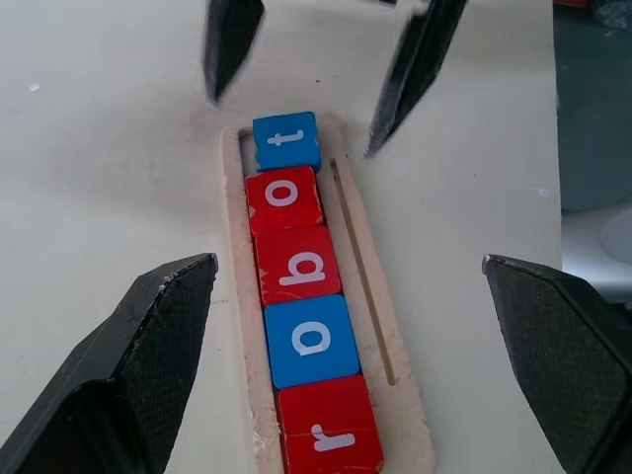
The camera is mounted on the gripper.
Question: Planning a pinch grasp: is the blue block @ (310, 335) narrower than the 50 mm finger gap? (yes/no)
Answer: yes

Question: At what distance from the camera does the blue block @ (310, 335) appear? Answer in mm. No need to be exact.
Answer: 144 mm

